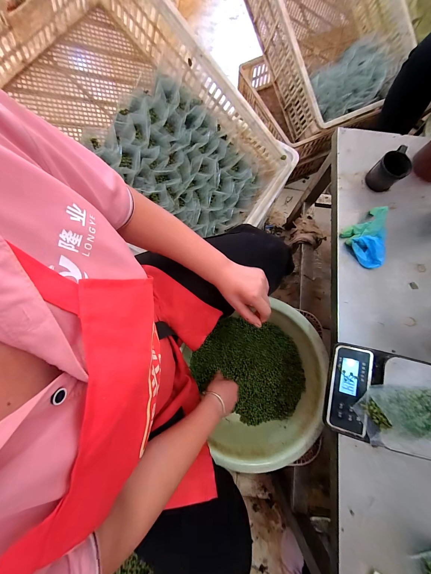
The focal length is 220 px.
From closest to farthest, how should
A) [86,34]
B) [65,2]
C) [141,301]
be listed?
1. [141,301]
2. [65,2]
3. [86,34]

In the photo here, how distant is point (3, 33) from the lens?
43.3 centimetres

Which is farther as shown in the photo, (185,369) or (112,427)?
(185,369)

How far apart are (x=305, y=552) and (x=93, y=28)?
1346mm

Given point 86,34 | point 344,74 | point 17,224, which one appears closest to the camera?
point 17,224

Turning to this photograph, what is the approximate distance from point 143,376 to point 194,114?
678 millimetres

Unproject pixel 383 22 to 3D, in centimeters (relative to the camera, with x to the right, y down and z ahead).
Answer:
(63.9, -100.6, 85.0)

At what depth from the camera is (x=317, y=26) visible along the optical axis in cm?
96.1

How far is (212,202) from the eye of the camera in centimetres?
65.3

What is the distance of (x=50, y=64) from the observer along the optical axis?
0.534 meters

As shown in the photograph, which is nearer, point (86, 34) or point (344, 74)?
point (86, 34)

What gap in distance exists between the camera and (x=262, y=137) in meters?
0.644

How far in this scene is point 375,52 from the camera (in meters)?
0.819

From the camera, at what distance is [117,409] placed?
19.4 centimetres

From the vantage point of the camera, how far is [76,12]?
53.9 centimetres

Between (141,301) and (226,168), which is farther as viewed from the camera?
(226,168)

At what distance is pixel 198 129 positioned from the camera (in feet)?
1.882

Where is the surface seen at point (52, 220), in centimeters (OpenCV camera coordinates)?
(-13.0, -5.3, 17.8)

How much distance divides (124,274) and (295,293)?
0.793 meters

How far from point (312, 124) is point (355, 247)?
0.581 metres

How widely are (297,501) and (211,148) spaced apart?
972mm

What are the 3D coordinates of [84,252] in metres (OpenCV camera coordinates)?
(-0.119, -0.031, 0.202)

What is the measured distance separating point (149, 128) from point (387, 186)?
56.2 centimetres
